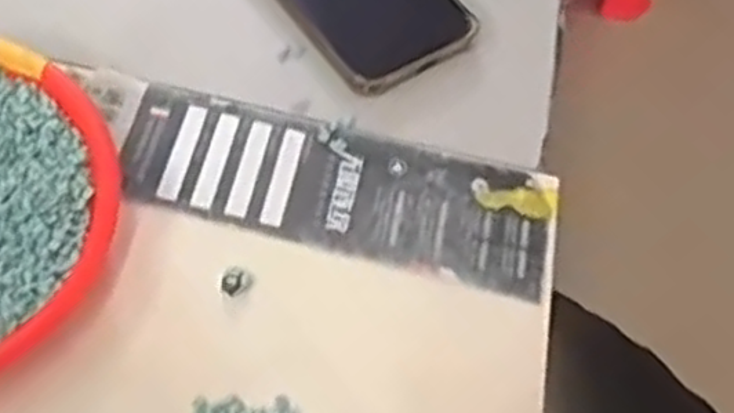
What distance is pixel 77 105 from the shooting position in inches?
16.10

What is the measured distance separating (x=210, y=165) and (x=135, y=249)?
0.200 ft

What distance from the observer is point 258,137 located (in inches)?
17.40

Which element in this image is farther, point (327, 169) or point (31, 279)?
point (327, 169)

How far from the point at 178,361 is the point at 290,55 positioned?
0.177 metres

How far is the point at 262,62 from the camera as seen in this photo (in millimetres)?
468

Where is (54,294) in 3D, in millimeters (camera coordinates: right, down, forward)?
(-130, 37, 366)

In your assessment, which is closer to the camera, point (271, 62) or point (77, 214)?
point (77, 214)

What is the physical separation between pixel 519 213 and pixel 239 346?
0.148 metres

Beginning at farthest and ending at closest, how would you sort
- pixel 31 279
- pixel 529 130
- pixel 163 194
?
pixel 529 130
pixel 163 194
pixel 31 279

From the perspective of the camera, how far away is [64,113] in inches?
16.04

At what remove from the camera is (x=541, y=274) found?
42.5cm

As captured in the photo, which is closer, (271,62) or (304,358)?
(304,358)

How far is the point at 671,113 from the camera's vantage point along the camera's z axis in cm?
195.4

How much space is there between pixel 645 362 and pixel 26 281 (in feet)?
1.572

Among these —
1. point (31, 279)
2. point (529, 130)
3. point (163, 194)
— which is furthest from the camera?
point (529, 130)

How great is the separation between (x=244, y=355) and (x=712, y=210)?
5.733ft

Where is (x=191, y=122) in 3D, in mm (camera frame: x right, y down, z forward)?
(-87, -41, 439)

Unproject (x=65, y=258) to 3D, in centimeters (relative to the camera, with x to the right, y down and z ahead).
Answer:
(-12.8, 2.3, 37.5)

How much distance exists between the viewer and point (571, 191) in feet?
6.419

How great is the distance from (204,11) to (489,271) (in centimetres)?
20.3

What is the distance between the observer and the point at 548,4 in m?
0.511

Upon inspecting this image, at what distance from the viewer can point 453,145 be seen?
456mm
